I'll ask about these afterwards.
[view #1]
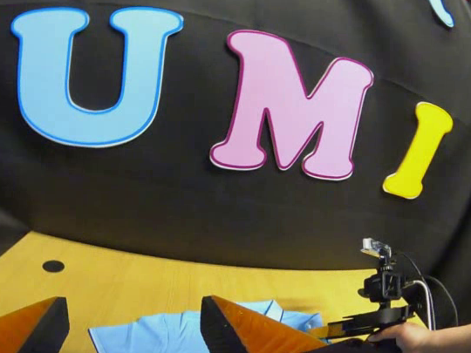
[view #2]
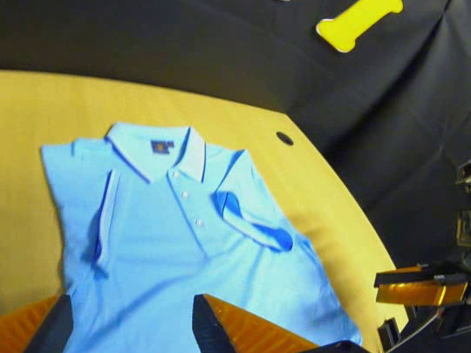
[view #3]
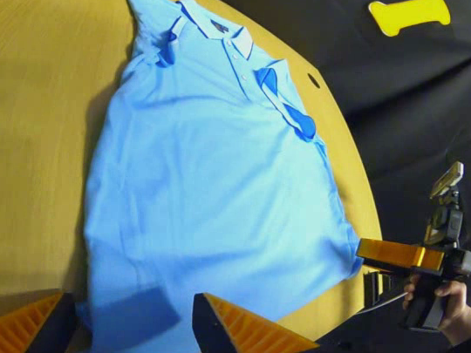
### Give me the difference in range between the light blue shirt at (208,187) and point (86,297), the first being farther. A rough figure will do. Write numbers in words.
one hundred eight millimetres

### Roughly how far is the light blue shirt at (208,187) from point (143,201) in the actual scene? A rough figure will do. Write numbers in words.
sixty-eight millimetres

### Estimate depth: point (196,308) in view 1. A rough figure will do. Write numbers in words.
five hundred thirty-three millimetres

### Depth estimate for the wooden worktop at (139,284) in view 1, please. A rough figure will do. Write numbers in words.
five hundred fifty-six millimetres

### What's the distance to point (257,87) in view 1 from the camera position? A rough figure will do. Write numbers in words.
five hundred twenty-one millimetres

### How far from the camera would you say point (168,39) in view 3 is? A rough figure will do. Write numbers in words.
two hundred eighty-five millimetres

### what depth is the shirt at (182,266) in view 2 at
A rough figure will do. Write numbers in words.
two hundred ninety-one millimetres

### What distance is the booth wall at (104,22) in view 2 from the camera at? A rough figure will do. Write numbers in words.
three hundred forty-three millimetres

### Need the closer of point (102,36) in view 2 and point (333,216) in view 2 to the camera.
point (102,36) in view 2

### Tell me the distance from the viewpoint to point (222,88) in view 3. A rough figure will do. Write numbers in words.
three hundred twenty-nine millimetres

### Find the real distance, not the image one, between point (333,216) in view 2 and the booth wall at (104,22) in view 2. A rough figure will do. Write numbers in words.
six hundred four millimetres

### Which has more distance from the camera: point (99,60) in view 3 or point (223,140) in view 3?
point (223,140) in view 3

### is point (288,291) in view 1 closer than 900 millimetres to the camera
yes

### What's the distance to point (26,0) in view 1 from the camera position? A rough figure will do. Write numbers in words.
three hundred twenty-eight millimetres

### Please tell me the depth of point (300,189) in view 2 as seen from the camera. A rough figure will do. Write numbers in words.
five hundred eighty-two millimetres

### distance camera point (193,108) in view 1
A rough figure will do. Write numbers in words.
five hundred eight millimetres

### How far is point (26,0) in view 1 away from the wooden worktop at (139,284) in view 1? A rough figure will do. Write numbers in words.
seven hundred forty-eight millimetres

